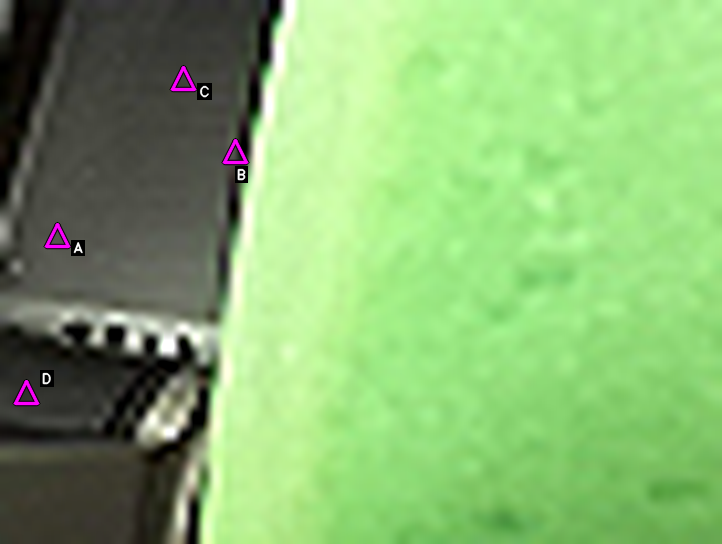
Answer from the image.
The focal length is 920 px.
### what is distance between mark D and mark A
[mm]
158mm

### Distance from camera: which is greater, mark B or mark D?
mark B

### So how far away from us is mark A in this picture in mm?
492mm

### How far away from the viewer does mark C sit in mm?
505mm

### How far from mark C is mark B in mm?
58mm

